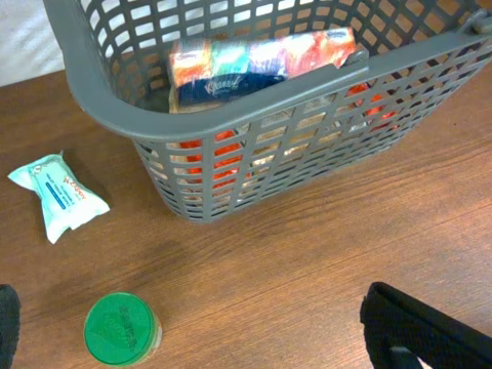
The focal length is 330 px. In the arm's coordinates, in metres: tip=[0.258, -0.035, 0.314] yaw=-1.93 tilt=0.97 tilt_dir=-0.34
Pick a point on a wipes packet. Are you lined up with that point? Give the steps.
Wipes packet: at (58, 195)
Going straight down, the gripper lands at: (208, 354)
Offset right in the picture ≈ -0.200 m
Offset up in the picture ≈ 0.188 m
Picture right, in the arm's axes = (cos(yaw), sin(yaw)) = (cos(-1.93), sin(-1.93)) = (-0.352, -0.936)
Picture up, in the arm's axes = (-sin(yaw), cos(yaw)) = (0.936, -0.352)
Move = offset right · picture right + offset up · picture up = -0.200 · (-0.352, -0.936) + 0.188 · (0.936, -0.352) = (0.246, 0.121) m
New position = tip + move = (0.258, -0.035) + (0.246, 0.121) = (0.504, 0.086) m
Distance to move = √(0.246² + 0.121²) = 0.274 m
Lined up (within 0.02 m)? 0.274 ≥ 0.02, so no
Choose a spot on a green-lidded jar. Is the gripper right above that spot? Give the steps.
Green-lidded jar: at (120, 328)
Going straight down, the gripper lands at: (208, 354)
Offset right in the picture ≈ -0.083 m
Offset up in the picture ≈ 0.018 m
Picture right, in the arm's axes = (cos(yaw), sin(yaw)) = (cos(-1.93), sin(-1.93)) = (-0.352, -0.936)
Picture up, in the arm's axes = (-sin(yaw), cos(yaw)) = (0.936, -0.352)
Move = offset right · picture right + offset up · picture up = -0.083 · (-0.352, -0.936) + 0.018 · (0.936, -0.352) = (0.046, 0.071) m
New position = tip + move = (0.258, -0.035) + (0.046, 0.071) = (0.304, 0.036) m
Distance to move = √(0.046² + 0.071²) = 0.085 m
Lined up (within 0.02 m)? 0.085 ≥ 0.02, so no
